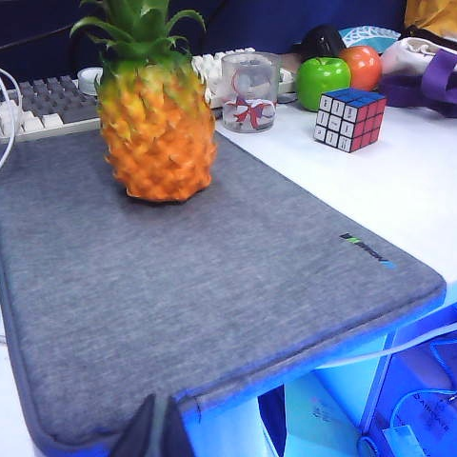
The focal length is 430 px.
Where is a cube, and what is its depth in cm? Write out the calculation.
Pixel: (349, 114)
Endpoints: (318, 113), (380, 126)
Span in pixels = √((380 − 318)² + (126 − 113)²) = 63 px
Real span ≈ 7.8 cm
Distance from the camera = focal length × real span / span in pixels = 430 × 7.8 / 63 = 53.2 cm
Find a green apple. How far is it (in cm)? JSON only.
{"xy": [322, 75], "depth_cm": 62.8}
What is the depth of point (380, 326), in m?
0.27
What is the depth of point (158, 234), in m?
0.35
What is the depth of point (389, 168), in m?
0.50
